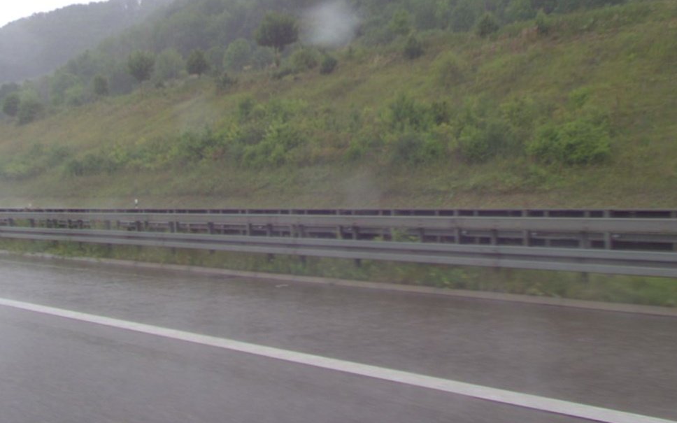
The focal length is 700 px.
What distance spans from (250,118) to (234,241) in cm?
4638

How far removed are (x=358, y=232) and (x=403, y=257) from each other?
3.18 metres

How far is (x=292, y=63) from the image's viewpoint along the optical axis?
73.1 metres

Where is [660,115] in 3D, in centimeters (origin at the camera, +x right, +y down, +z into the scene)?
(1598, -468, 3589)

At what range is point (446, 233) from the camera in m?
13.5

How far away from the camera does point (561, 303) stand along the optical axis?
9.89 metres

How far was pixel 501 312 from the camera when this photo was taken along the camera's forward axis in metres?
10.5

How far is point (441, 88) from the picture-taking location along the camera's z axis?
53318mm

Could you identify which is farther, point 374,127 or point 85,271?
point 374,127

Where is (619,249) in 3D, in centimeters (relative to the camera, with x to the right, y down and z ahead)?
(366, 48, 943)

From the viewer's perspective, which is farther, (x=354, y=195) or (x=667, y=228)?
(x=354, y=195)

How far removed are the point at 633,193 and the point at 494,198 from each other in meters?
6.44

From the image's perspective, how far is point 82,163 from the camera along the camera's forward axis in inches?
2676

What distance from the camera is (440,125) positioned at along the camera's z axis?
149 ft

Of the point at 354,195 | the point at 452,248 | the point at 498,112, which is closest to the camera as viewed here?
the point at 452,248

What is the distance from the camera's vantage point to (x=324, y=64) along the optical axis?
69703 millimetres

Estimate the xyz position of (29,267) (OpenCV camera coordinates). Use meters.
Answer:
(-8.76, 1.54, 19.28)

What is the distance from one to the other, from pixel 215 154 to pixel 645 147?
108ft

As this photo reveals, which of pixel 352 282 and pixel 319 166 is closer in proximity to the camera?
pixel 352 282

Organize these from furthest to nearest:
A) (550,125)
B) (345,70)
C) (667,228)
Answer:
(345,70)
(550,125)
(667,228)

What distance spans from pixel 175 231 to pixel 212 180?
3576 cm

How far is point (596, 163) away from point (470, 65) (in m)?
23.7

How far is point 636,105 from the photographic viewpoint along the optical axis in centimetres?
3892
